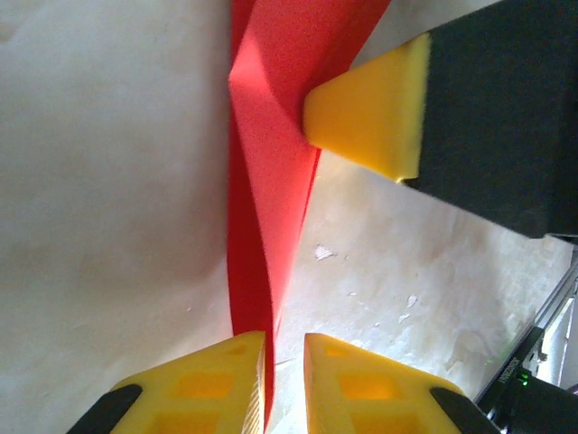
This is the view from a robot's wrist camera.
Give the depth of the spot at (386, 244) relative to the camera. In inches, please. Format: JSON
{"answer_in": 6.3}

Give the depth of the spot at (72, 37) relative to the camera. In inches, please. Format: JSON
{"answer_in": 2.7}

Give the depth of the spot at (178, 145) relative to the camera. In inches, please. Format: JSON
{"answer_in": 3.5}

